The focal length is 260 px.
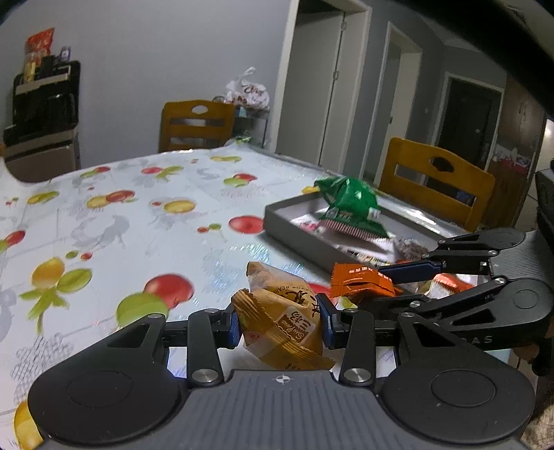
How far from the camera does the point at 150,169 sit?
0.558m

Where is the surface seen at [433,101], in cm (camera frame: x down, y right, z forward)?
(-204.9, 226.2, 304.8)

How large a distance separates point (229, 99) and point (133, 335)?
148.3cm

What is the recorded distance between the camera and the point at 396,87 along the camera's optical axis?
9.236 feet

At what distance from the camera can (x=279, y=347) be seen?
0.373ft

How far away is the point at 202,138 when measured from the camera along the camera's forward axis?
1.336 m

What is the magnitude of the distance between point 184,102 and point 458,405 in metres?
1.554

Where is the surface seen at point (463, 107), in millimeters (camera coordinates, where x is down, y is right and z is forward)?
(-1927, 2673, 2814)

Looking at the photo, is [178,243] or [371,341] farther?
[178,243]

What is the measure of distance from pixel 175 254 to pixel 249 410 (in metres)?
0.280

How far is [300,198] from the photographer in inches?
16.07

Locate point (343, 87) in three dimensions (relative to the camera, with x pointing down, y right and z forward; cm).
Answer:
(-145.5, 57.4, 217.0)

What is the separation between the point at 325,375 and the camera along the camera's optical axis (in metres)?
0.060

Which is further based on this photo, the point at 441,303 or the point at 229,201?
the point at 229,201

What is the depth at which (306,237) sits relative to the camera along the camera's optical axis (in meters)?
0.315

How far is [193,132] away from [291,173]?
3.205 feet

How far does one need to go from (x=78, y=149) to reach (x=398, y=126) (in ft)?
11.425

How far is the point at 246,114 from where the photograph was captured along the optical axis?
54.15 inches

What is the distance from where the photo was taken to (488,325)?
0.103 m

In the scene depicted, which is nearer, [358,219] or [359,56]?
[358,219]

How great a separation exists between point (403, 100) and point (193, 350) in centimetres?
370.4

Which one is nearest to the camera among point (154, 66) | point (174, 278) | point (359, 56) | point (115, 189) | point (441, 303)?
point (441, 303)

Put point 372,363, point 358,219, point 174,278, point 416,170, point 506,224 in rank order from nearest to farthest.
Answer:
1. point 372,363
2. point 174,278
3. point 358,219
4. point 416,170
5. point 506,224
